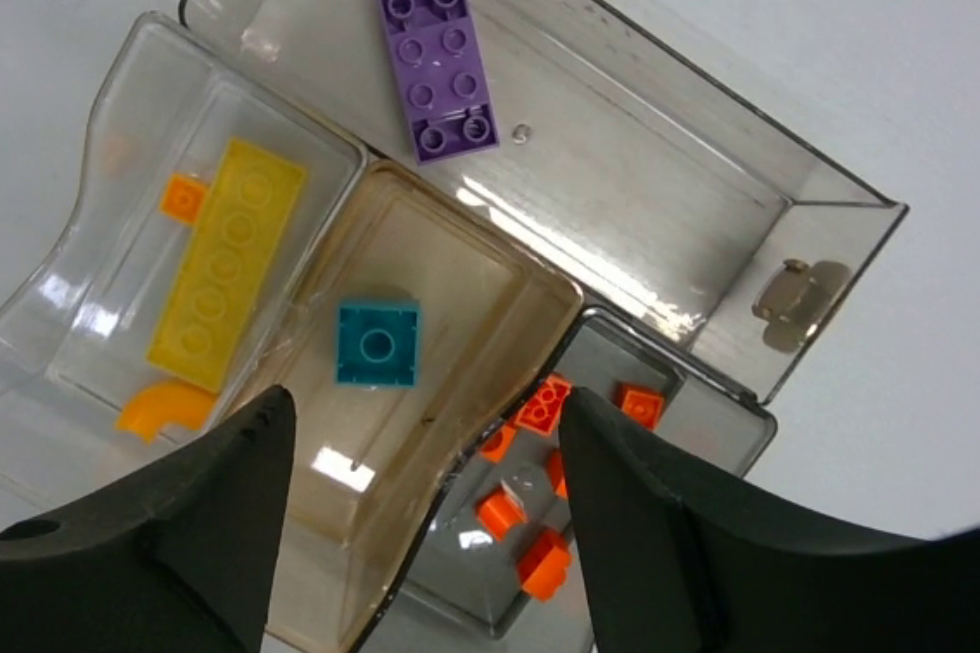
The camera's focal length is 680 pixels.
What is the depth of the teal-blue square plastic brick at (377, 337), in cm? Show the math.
Physical size ≈ 3.3 cm
Endpoints: (376, 386), (379, 301)
Size in the image = √((379 - 376)² + (386 - 301)²) = 85 px
Depth = focal length · physical size / size in the image = 680 · 3.3 / 85 = 26.4 cm
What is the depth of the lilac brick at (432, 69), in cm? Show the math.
Physical size ≈ 3.0 cm
Endpoints: (397, 78), (479, 58)
Size in the image = √((479 - 397)² + (78 - 58)²) = 84 px
Depth = focal length · physical size / size in the image = 680 · 3.0 / 84 = 24.3 cm
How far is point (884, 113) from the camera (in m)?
0.272
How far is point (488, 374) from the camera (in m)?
0.284
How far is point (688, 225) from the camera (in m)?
0.278
